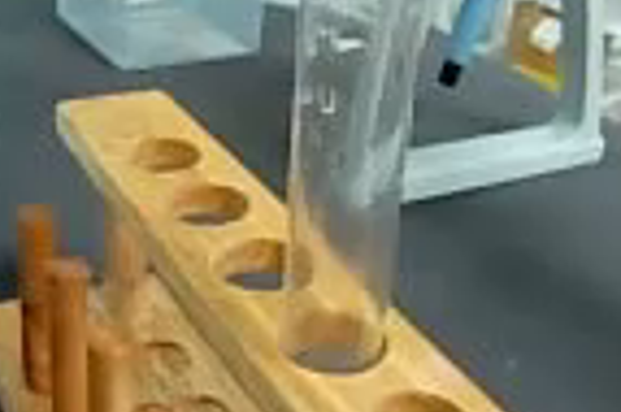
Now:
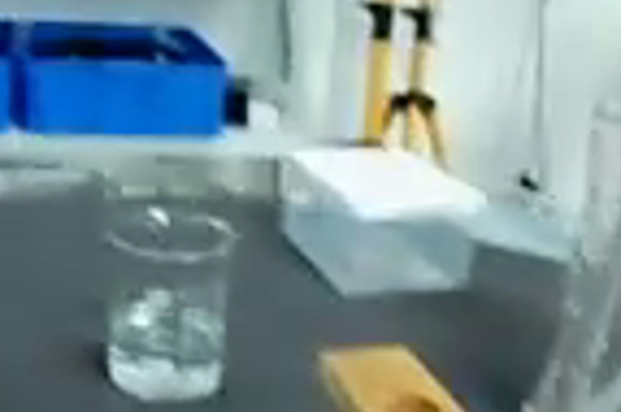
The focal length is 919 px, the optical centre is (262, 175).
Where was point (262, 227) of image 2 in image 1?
[35, 10]
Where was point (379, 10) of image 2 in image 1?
out of view
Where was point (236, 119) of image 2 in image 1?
out of view
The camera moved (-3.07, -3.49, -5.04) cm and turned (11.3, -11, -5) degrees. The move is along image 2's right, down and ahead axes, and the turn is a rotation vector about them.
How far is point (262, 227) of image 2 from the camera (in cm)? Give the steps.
Same point in image 1: (35, 10)
Lens distortion: too large to triangulate
Estimated depth ~ 71.8 cm
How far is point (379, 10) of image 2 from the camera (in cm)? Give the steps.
Same point in image 1: out of view, so can't triangulate
Estimated depth ~ 183.4 cm
